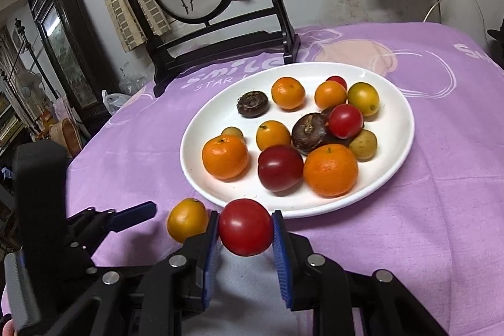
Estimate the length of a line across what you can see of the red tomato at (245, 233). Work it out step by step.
Real size ≈ 3.0 cm
Edges: (245, 198), (245, 256)
Apparent size = 256 - 198 = 58 px
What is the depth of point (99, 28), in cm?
114.3
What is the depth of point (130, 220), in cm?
18.9
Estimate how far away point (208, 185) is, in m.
0.213
